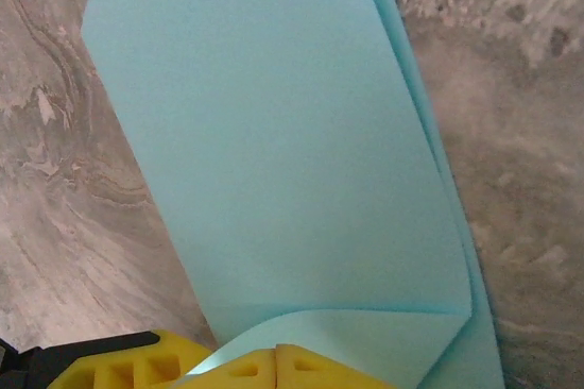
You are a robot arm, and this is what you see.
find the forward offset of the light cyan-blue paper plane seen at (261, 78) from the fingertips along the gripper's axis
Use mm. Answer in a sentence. Along the gripper's pointing direction, the light cyan-blue paper plane seen at (261, 78) lies ahead of the fingertips by 28 millimetres.
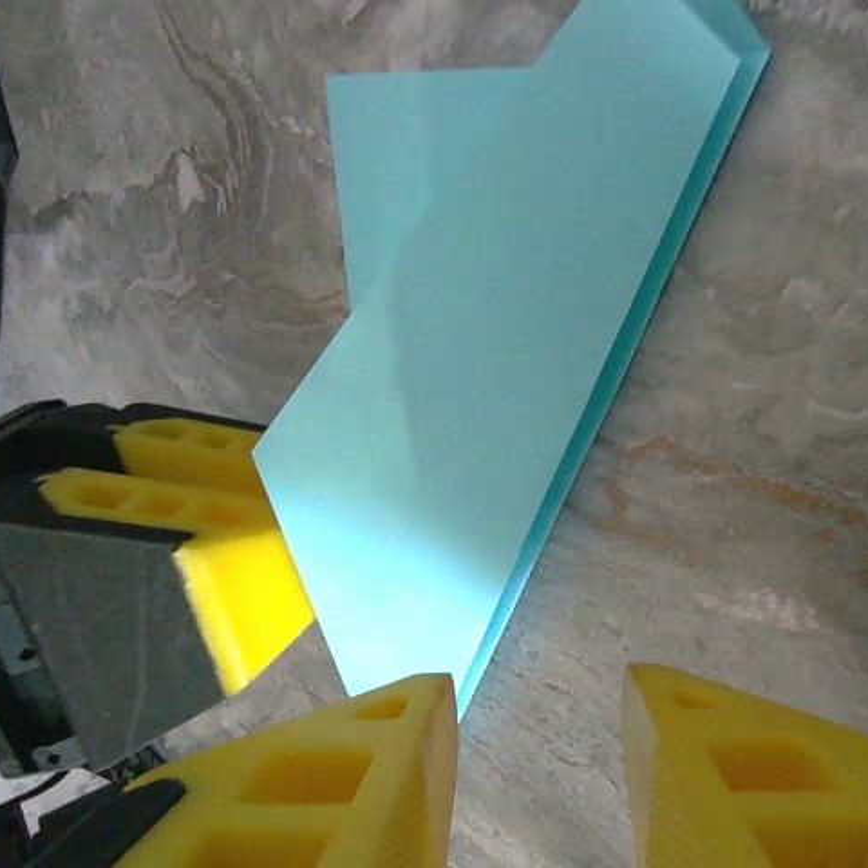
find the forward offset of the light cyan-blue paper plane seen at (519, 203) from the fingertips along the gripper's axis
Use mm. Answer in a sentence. Along the gripper's pointing direction, the light cyan-blue paper plane seen at (519, 203) lies ahead of the fingertips by 45 millimetres.
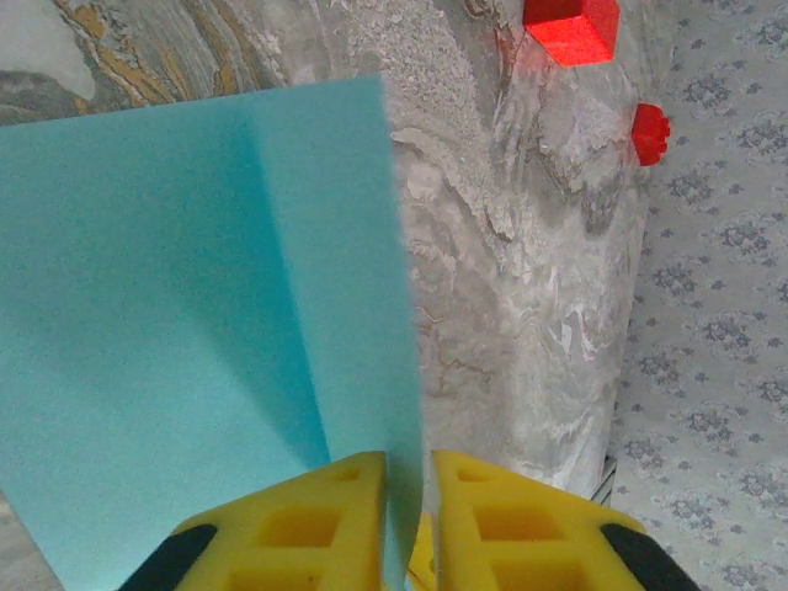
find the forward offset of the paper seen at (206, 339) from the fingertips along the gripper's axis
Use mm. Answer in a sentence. Along the gripper's pointing direction, the paper seen at (206, 339) lies ahead of the fingertips by 33 millimetres.
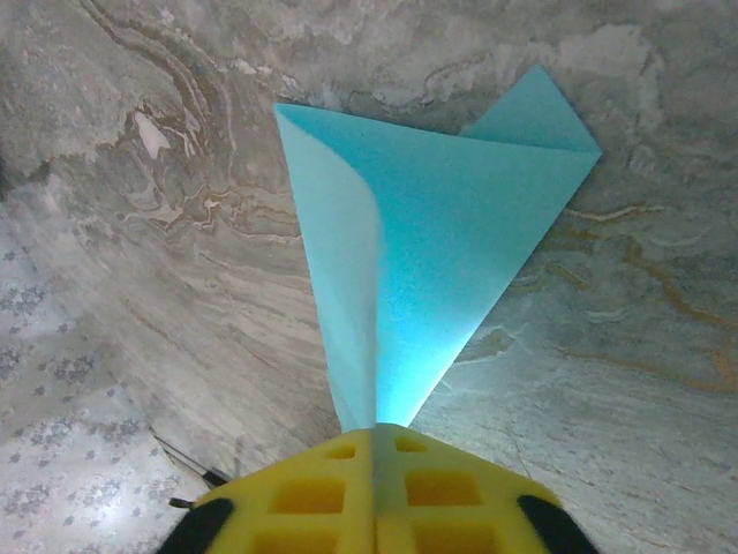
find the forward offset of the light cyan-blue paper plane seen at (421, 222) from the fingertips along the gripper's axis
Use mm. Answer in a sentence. Along the gripper's pointing direction, the light cyan-blue paper plane seen at (421, 222) lies ahead of the fingertips by 28 millimetres.
